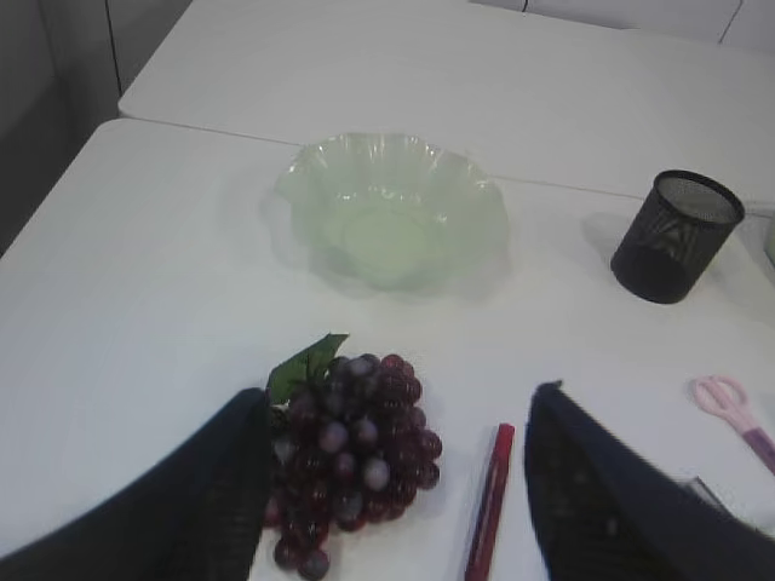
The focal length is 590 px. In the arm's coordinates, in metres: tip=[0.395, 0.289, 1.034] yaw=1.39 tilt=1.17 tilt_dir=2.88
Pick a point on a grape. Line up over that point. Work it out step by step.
Grape: pixel (351, 442)
Where the gripper would land: below the image
Gap right in the image ~ 0.018 m
Gap up in the image ~ 0.122 m
Image right, in the arm's axes = (cos(yaw), sin(yaw)) = (cos(1.39), sin(1.39)) = (0.180, 0.984)
Image up, in the arm's axes = (-sin(yaw), cos(yaw)) = (-0.984, 0.180)
Move = gap right * image right + gap up * image up = 0.018 * (0.180, 0.984) + 0.122 * (-0.984, 0.180) = (-0.117, 0.040) m
New position = tip + move = (0.395, 0.289) + (-0.117, 0.040) = (0.278, 0.329) m
Distance to move = sqrt((-0.117)**2 + 0.040**2) = 0.124 m
Already lined up (within 0.02 m)? 0.124 >= 0.02, so no
